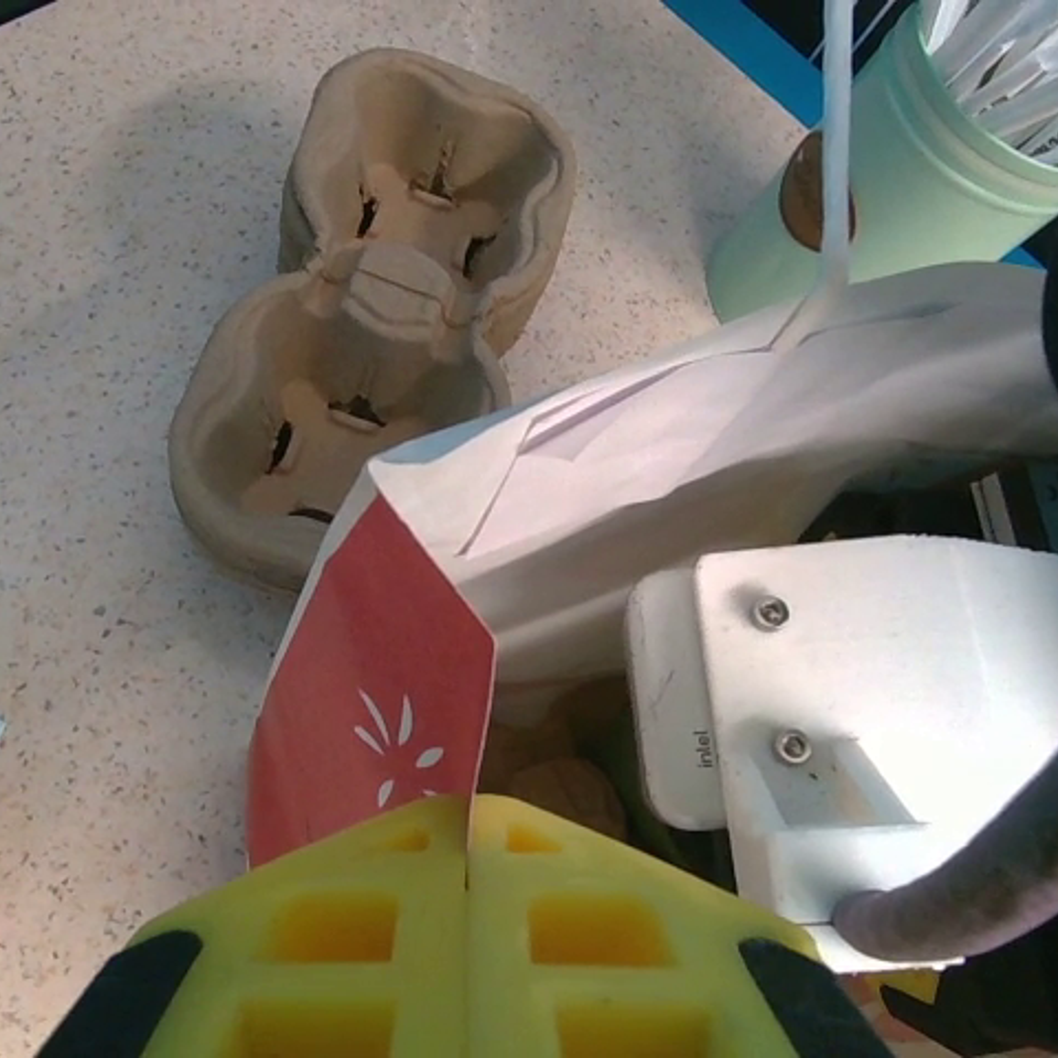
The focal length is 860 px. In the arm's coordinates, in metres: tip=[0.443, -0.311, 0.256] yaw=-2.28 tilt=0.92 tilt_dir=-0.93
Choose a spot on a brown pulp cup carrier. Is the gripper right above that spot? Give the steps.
Brown pulp cup carrier: pixel (428, 186)
Going straight down, the gripper lands at: (287, 882)
Offset right in the picture ≈ 0.029 m
Offset up in the picture ≈ 0.272 m
Picture right, in the arm's axes = (cos(yaw), sin(yaw)) = (cos(-2.28), sin(-2.28)) = (-0.651, -0.759)
Picture up, in the arm's axes = (-sin(yaw), cos(yaw)) = (0.759, -0.651)
Move = offset right × picture right + offset up × picture up = 0.029 × (-0.651, -0.759) + 0.272 × (0.759, -0.651) = (0.188, -0.199) m
Target = tip + move = (0.443, -0.311) + (0.188, -0.199) = (0.631, -0.510) m
Length of the move = √(0.188² + (-0.199)²) = 0.274 m
Lined up (within 0.02 m)? 0.274 ≥ 0.02, so no
